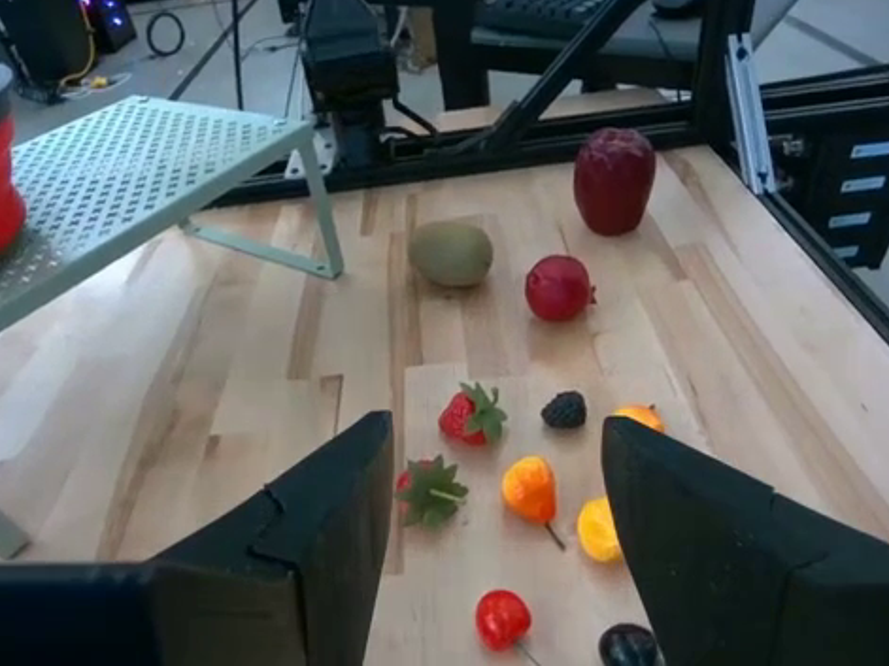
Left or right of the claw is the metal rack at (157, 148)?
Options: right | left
left
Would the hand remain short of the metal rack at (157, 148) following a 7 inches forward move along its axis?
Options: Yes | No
Yes
